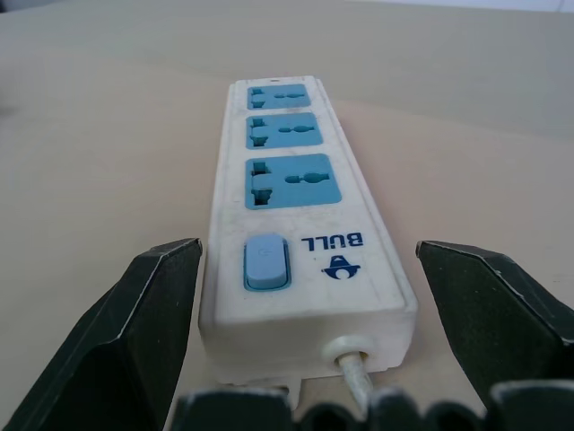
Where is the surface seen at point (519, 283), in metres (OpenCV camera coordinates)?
(0.046, 0.013, 0.067)

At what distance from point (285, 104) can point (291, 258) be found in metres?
0.113

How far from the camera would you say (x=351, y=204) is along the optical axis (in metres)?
0.117

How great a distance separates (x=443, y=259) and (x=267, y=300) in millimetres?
47

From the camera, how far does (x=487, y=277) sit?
0.072 m

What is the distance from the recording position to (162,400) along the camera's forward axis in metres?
0.069

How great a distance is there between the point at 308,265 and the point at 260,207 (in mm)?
31

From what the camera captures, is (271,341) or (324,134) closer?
(271,341)

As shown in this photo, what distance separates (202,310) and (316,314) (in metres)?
0.029

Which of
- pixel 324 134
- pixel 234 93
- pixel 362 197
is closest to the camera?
pixel 362 197

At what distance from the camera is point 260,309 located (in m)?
0.087

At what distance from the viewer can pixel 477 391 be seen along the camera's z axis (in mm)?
75

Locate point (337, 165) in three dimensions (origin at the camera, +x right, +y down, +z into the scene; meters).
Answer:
(0.021, -0.019, 0.137)

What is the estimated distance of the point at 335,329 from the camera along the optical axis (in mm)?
93

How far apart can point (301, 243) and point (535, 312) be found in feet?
0.190

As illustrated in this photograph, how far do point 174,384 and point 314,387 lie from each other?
4.7 cm

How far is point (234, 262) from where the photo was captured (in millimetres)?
99

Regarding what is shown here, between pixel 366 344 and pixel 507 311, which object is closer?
pixel 507 311

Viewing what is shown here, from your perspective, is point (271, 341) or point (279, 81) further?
point (279, 81)

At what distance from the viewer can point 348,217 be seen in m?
0.111

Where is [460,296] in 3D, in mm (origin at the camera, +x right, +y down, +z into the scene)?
(42, 19, 82)

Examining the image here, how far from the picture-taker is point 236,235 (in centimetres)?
10.8

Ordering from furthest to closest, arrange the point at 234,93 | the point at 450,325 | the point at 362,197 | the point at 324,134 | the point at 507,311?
1. the point at 234,93
2. the point at 324,134
3. the point at 362,197
4. the point at 450,325
5. the point at 507,311
